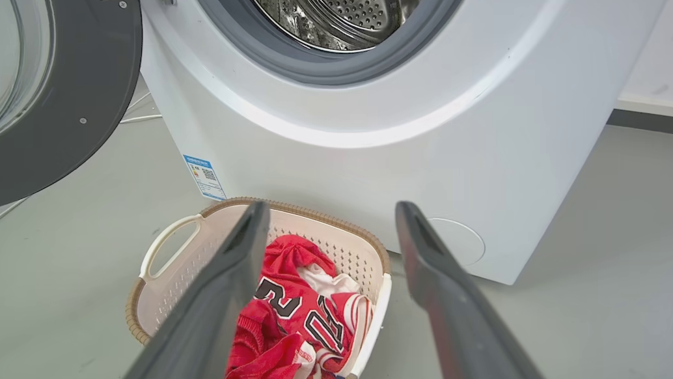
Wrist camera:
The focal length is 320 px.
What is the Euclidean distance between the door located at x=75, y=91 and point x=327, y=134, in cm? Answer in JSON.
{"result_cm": 32}
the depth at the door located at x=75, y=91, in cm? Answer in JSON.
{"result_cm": 38}
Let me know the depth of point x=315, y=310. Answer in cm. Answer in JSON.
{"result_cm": 41}
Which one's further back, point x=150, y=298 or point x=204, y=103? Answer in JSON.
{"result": "point x=204, y=103"}
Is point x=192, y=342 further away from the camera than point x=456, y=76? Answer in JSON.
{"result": false}
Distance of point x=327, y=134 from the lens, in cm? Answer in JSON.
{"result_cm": 45}
